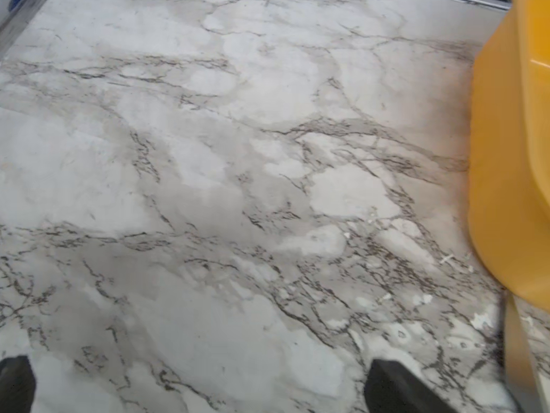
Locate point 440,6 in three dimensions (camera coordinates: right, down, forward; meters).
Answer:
(0.164, -0.194, 0.397)

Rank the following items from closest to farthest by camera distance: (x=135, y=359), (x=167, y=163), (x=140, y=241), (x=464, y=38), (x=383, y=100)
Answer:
(x=135, y=359) < (x=140, y=241) < (x=167, y=163) < (x=383, y=100) < (x=464, y=38)

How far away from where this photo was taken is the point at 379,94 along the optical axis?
31.1cm

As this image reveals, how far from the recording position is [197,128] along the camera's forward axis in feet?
0.814

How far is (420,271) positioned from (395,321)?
0.036 metres

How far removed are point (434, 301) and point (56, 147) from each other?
0.248m

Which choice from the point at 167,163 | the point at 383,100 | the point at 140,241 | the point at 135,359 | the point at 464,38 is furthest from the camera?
the point at 464,38

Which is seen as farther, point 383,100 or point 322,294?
point 383,100

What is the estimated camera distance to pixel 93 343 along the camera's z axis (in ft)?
0.567

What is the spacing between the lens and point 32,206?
191 mm

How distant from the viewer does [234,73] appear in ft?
0.926

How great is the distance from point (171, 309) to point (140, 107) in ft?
0.449

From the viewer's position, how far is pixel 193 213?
21.9 centimetres

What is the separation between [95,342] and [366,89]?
0.263 metres

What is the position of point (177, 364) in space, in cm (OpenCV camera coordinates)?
(-5.1, 7.4, 18.1)

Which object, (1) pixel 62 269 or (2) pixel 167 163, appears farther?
(2) pixel 167 163

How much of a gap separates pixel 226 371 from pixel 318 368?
48 mm

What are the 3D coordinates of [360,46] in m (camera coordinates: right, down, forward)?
(0.073, -0.136, 0.336)

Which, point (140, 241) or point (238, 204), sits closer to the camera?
point (140, 241)

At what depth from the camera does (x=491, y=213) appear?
239mm

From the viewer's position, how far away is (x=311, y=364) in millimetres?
201

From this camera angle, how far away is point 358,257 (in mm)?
237

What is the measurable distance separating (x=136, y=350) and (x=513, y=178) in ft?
0.708
